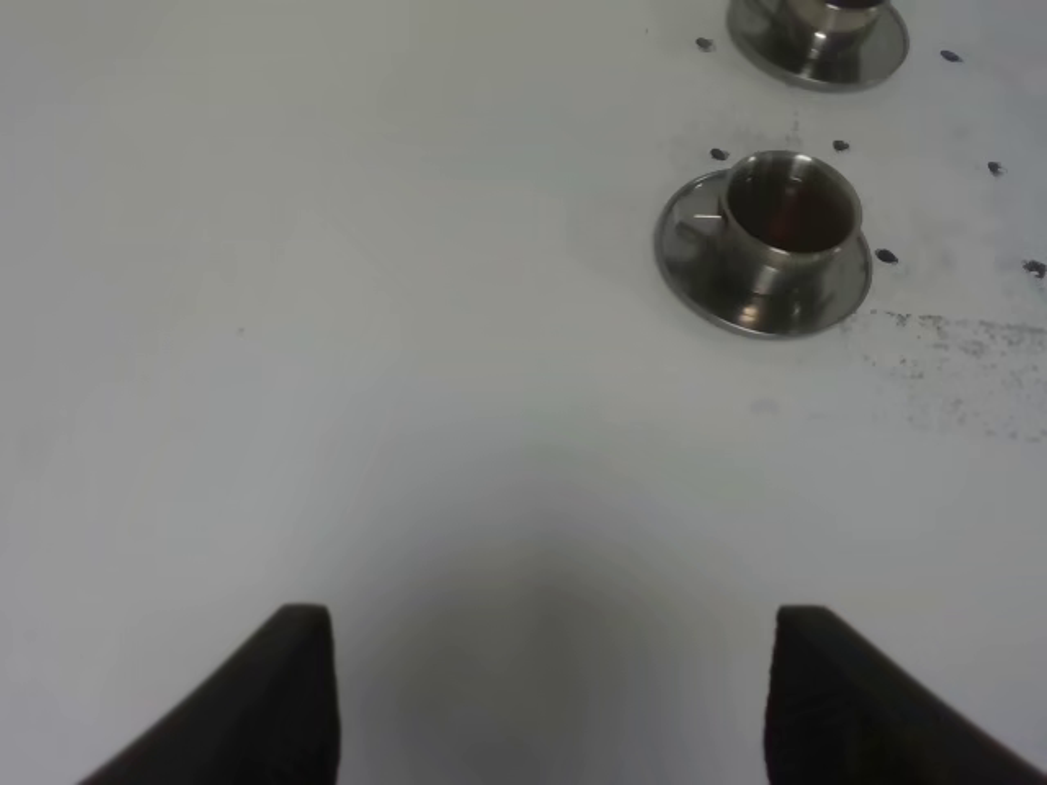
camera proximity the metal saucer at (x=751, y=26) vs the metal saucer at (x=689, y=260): metal saucer at (x=689, y=260)
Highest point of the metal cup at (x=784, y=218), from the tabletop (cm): 6
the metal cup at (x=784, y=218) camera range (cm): 41
